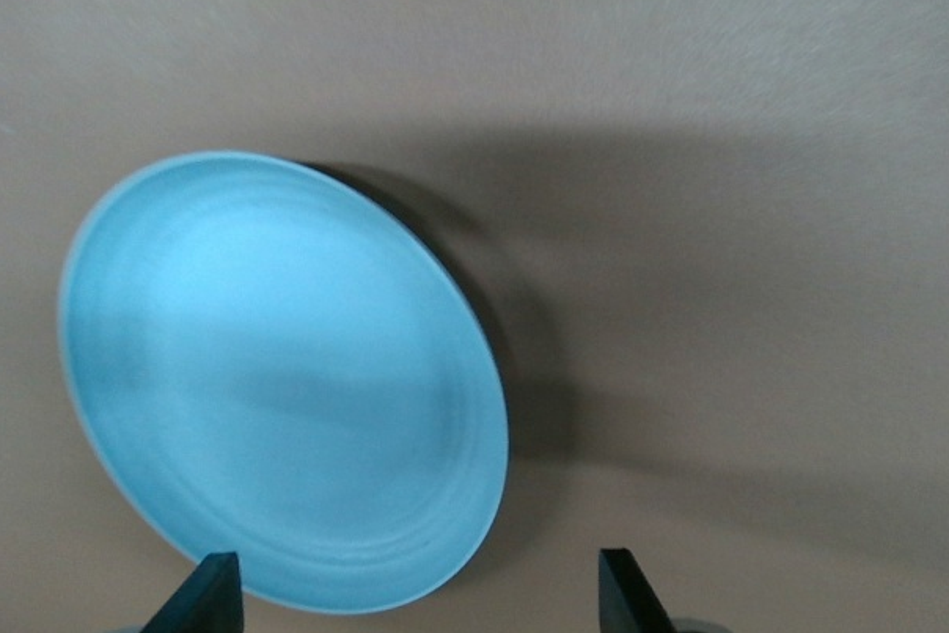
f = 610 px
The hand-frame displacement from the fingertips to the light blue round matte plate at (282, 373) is 0.066 meters left, 0.033 meters up and 0.103 meters forward.
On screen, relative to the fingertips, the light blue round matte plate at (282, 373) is higher.
